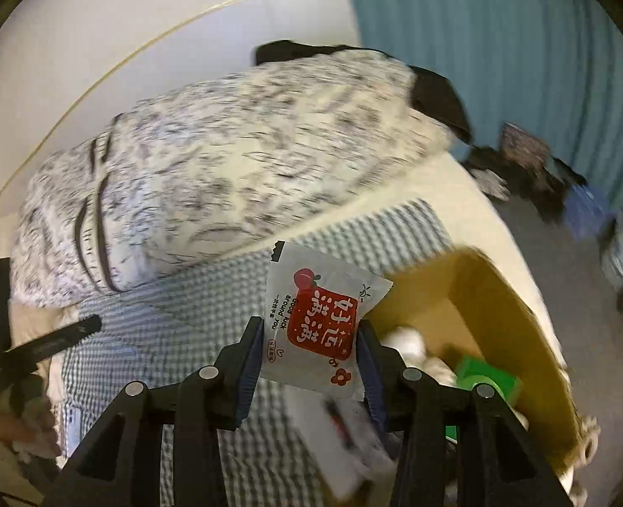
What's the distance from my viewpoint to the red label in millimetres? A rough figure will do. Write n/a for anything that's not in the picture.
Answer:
The red label appears at a camera distance of 113 mm.
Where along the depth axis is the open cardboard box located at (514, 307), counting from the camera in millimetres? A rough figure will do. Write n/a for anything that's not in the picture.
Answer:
The open cardboard box located at (514, 307) has a depth from the camera of 188 mm.
